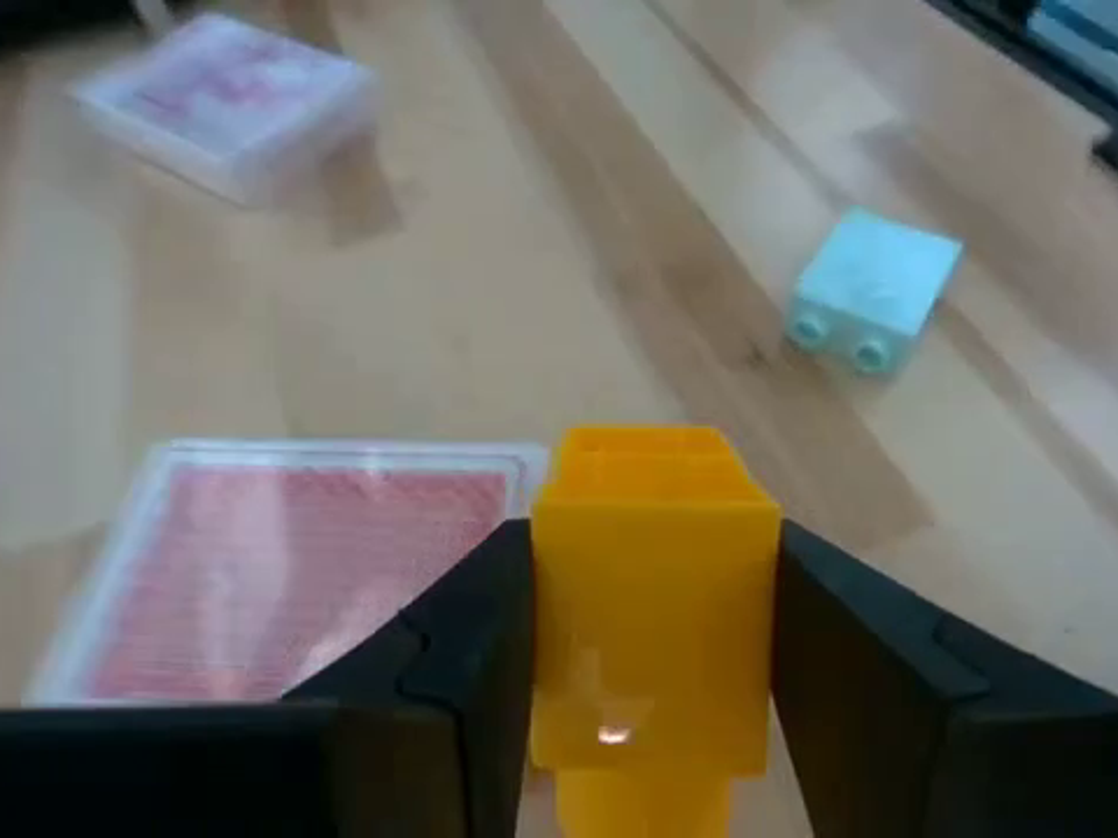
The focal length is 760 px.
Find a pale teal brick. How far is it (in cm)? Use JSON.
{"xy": [874, 289], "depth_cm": 19.0}
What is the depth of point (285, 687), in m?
0.135
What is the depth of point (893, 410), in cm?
18.4
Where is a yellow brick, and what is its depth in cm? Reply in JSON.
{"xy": [646, 611], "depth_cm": 9.2}
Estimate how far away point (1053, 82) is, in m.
0.267
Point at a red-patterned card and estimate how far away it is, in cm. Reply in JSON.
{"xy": [289, 571], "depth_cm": 14.9}
